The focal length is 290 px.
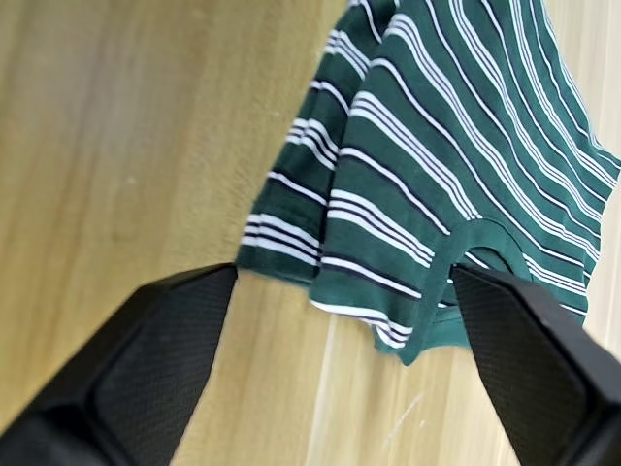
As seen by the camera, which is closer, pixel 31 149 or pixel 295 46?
pixel 31 149

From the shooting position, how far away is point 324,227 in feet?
0.41

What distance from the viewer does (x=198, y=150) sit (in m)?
0.11

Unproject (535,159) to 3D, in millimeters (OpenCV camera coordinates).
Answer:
(163, -66, 218)

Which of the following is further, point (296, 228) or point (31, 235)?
point (296, 228)

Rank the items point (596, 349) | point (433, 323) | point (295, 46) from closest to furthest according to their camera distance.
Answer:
point (596, 349) < point (295, 46) < point (433, 323)

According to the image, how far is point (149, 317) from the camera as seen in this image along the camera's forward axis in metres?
0.07

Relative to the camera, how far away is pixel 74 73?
0.292ft

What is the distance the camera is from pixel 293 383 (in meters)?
0.13

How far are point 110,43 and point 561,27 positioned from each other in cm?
31.2

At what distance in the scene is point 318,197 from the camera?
124 mm

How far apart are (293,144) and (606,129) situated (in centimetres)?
36.7

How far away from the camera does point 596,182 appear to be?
10.99 inches

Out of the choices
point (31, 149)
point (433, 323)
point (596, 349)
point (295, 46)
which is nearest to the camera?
point (596, 349)

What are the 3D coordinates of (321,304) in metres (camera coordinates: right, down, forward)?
(0.003, 0.025, 0.132)

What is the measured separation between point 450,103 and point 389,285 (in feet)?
0.34

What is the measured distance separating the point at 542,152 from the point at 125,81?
267 millimetres

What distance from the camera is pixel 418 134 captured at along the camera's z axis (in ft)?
0.49

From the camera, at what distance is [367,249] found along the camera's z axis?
0.437ft

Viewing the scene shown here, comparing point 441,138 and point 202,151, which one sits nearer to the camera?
point 202,151

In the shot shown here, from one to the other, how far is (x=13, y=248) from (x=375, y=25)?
0.519 feet

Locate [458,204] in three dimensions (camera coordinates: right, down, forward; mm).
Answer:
(85, -26, 174)

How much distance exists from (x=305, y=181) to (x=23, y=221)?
9.2 cm
